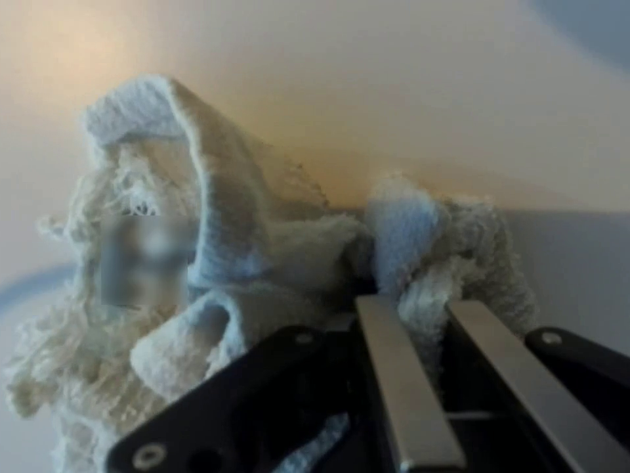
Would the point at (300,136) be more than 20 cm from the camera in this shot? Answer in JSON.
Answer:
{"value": false}
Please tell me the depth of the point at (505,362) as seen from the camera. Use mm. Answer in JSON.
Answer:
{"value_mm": 96}
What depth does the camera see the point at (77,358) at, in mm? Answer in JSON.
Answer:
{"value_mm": 147}
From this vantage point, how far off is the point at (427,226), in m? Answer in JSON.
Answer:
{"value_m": 0.13}
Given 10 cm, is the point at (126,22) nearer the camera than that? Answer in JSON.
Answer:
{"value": false}
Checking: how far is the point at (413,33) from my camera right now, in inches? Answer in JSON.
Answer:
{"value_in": 6}
